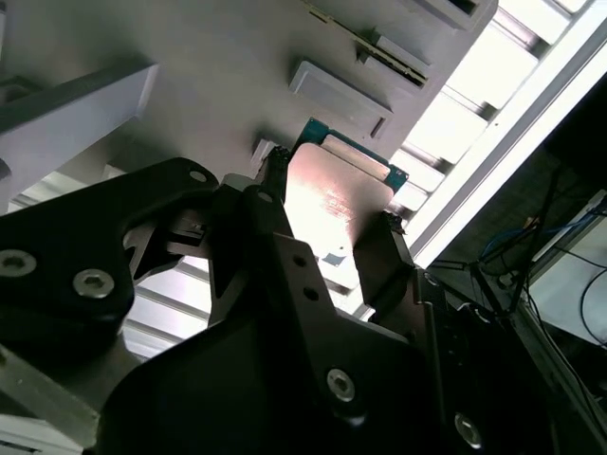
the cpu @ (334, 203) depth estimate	148 millimetres
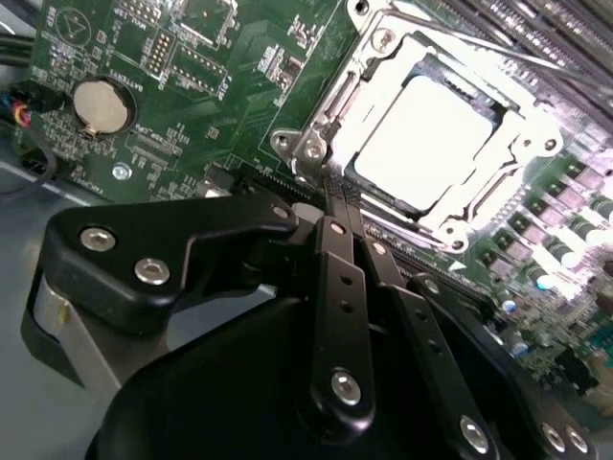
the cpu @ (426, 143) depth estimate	146 millimetres
